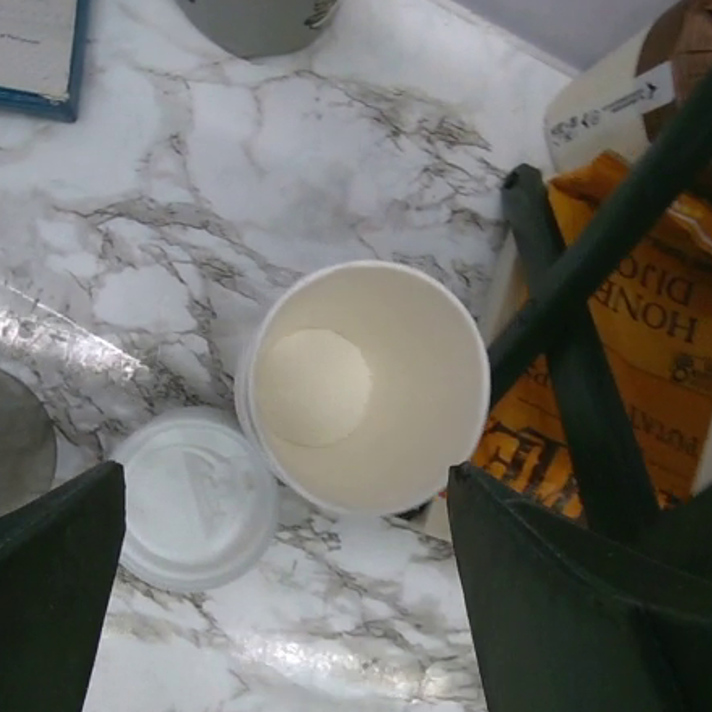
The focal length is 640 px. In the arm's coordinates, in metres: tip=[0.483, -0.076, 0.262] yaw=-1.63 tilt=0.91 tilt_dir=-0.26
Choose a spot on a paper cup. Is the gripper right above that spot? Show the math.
Paper cup: pixel (426, 376)
Where the gripper would land: (211, 436)
Offset right in the image ≈ 0.081 m
Offset up in the image ≈ 0.028 m
Image right, in the arm's axes = (cos(yaw), sin(yaw)) = (cos(-1.63), sin(-1.63)) = (-0.059, -0.998)
Image up, in the arm's axes = (-sin(yaw), cos(yaw)) = (0.998, -0.059)
Move = offset right × image right + offset up × image up = 0.081 × (-0.059, -0.998) + 0.028 × (0.998, -0.059) = (0.023, -0.082) m
New position = tip + move = (0.483, -0.076) + (0.023, -0.082) = (0.506, -0.158) m
Length of the move = √(0.023² + (-0.082)²) = 0.085 m
Lined up (within 0.02 m)? 0.085 ≥ 0.02, so no
